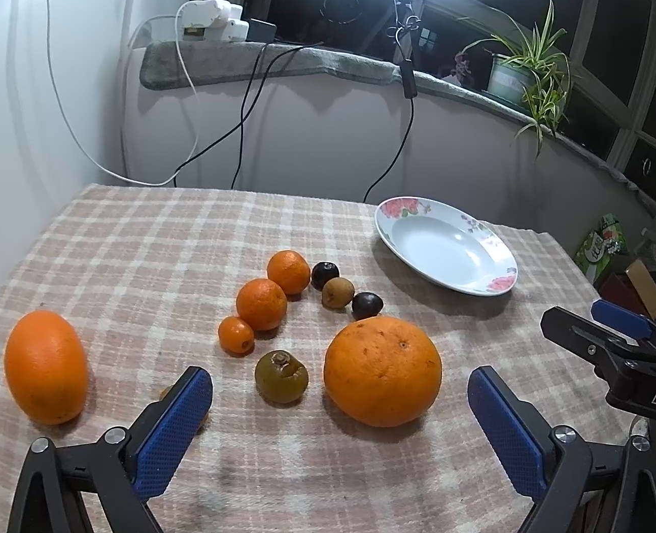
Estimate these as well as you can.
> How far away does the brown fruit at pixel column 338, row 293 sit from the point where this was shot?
0.249 m
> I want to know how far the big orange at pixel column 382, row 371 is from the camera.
0.155 m
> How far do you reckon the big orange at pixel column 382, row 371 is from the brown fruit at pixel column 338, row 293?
0.102 m
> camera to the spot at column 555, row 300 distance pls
0.330 m
